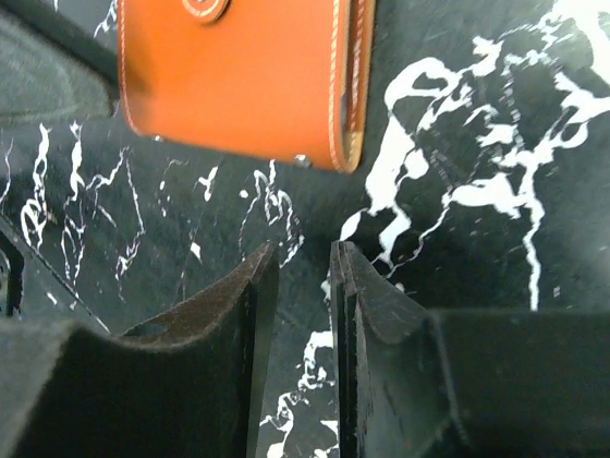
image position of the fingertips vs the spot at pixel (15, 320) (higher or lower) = higher
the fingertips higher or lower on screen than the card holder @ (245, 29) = lower
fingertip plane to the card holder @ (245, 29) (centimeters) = 4.6
